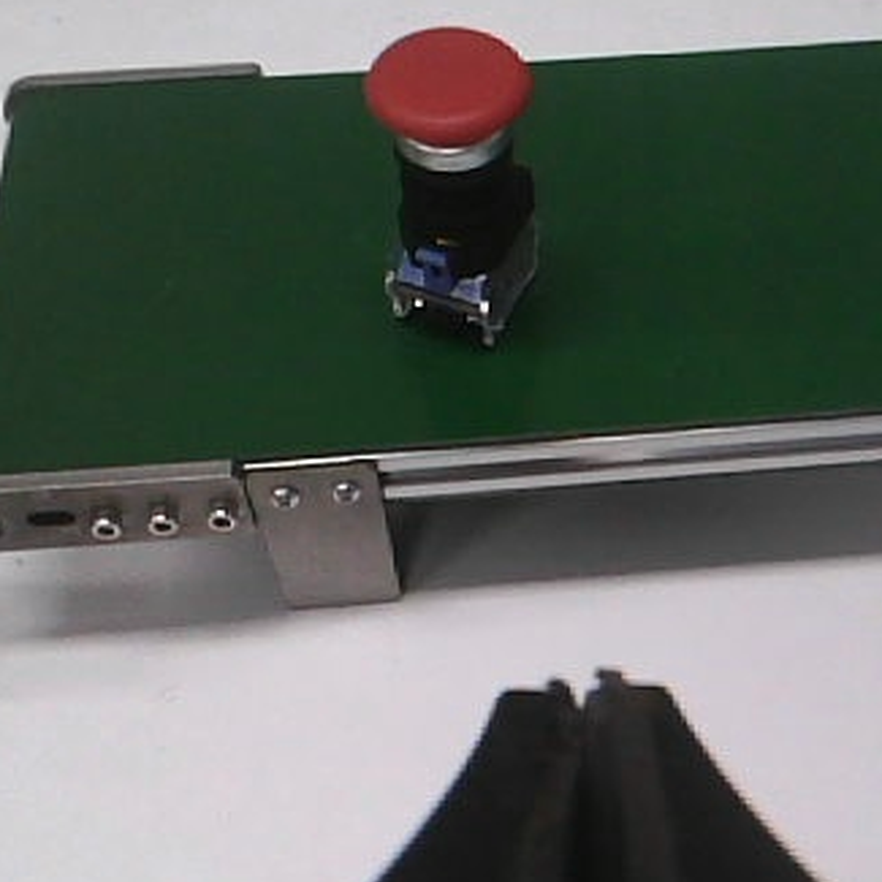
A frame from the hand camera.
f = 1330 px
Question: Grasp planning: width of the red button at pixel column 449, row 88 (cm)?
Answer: roughly 3.9 centimetres

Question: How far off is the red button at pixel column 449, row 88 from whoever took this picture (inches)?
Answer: It's roughly 12.4 inches from the lens.

